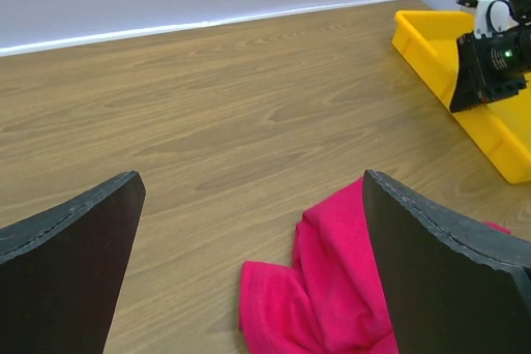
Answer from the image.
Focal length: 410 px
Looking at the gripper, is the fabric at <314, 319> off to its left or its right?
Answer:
Right.
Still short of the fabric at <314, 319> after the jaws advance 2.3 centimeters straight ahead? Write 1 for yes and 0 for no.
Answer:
0
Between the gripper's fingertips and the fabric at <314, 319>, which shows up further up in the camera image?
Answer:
The gripper's fingertips.
